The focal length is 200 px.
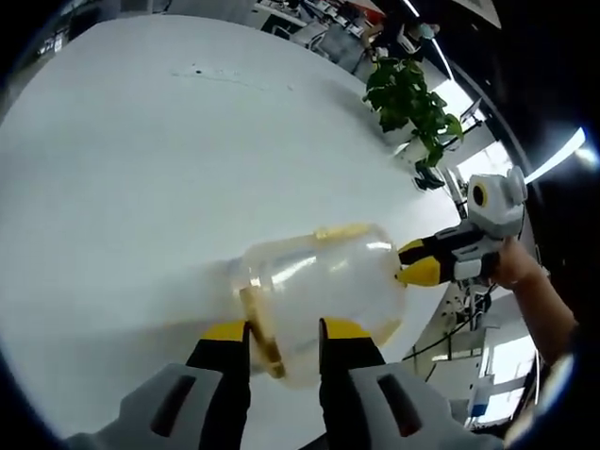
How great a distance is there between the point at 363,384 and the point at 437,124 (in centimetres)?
66.7

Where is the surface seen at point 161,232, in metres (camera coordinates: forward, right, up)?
(0.147, -0.122, -0.006)

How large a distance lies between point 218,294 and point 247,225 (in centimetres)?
7.7

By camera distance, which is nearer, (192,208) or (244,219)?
(192,208)

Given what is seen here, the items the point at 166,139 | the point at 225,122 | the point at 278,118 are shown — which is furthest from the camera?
the point at 278,118

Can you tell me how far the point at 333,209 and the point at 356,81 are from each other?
933 mm

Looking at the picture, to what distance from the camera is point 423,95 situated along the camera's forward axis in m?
0.416

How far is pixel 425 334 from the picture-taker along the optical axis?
1.825 metres

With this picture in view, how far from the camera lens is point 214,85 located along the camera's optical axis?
24.9cm

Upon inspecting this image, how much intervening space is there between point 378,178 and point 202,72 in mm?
427

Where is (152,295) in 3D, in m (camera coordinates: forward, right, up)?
(0.124, -0.121, -0.058)

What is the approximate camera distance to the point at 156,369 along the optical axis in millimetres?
98

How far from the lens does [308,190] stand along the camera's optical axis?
0.273 meters

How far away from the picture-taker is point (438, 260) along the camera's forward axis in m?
0.178

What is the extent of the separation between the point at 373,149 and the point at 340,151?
171 millimetres

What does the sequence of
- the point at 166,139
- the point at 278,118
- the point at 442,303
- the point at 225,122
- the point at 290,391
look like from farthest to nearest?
the point at 442,303 → the point at 278,118 → the point at 225,122 → the point at 166,139 → the point at 290,391

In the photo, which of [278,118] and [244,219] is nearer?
[244,219]

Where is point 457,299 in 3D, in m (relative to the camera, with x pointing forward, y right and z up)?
(2.791, 3.073, -1.432)

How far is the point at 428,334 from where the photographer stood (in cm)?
187.7

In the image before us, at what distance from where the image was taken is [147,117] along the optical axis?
0.166 m

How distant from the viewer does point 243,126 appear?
0.818 feet

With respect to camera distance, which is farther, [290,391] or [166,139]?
[166,139]

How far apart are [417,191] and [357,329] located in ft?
2.094
